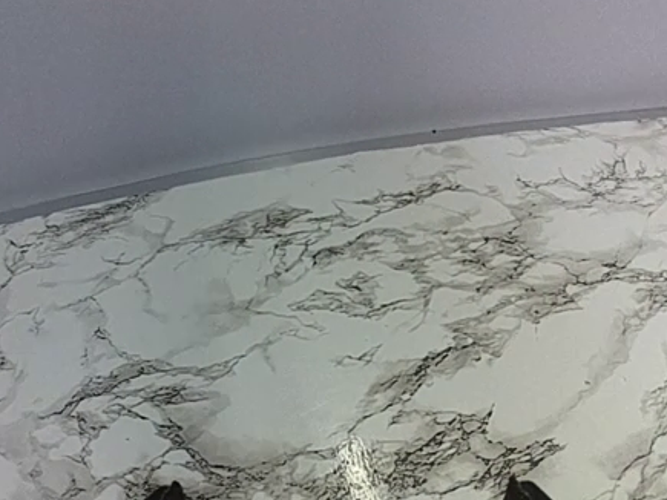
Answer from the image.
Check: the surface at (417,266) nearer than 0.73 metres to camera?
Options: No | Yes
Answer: Yes
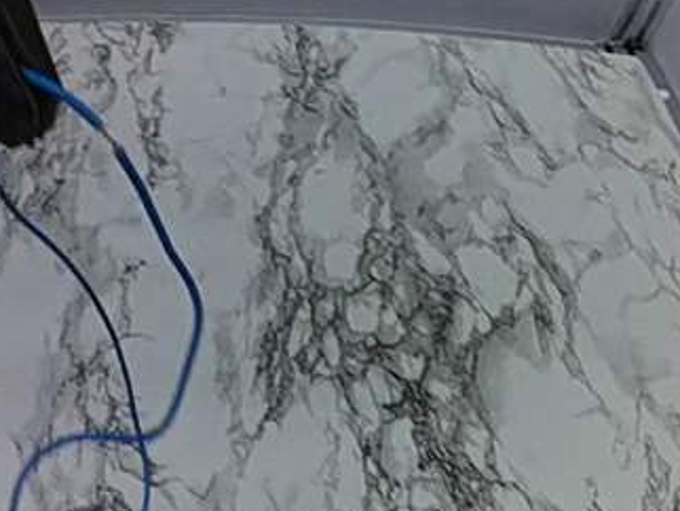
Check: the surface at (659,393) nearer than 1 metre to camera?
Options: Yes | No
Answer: Yes
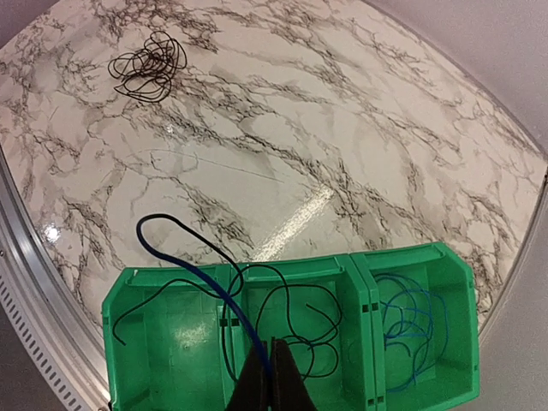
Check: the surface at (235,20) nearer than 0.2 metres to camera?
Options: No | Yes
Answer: No
